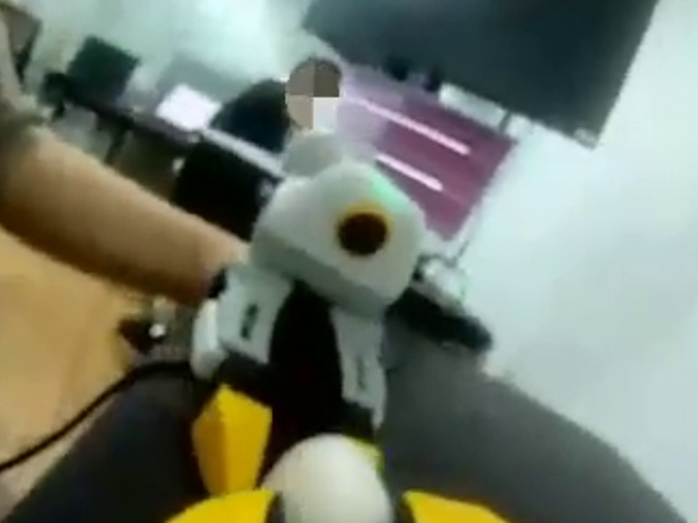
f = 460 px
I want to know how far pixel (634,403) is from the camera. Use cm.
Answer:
70 centimetres.
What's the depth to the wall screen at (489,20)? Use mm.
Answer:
664 millimetres.
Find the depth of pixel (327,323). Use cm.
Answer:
22 centimetres.
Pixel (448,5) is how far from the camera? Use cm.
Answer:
70 centimetres.
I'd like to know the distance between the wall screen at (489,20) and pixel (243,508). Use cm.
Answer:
78 centimetres.
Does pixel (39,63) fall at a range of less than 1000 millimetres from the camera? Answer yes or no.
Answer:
No.
